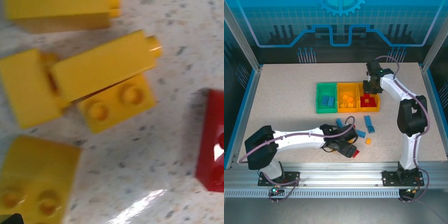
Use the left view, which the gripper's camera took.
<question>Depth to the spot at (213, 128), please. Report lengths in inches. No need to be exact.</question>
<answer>5 inches</answer>
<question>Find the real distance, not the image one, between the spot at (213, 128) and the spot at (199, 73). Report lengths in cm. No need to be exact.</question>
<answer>3 centimetres</answer>
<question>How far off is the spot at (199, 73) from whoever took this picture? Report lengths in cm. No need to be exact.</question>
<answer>14 centimetres</answer>
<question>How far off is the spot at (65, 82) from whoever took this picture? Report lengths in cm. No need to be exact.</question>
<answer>11 centimetres</answer>
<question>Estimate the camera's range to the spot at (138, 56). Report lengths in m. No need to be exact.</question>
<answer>0.11 metres</answer>
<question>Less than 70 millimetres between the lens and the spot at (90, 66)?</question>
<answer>No</answer>
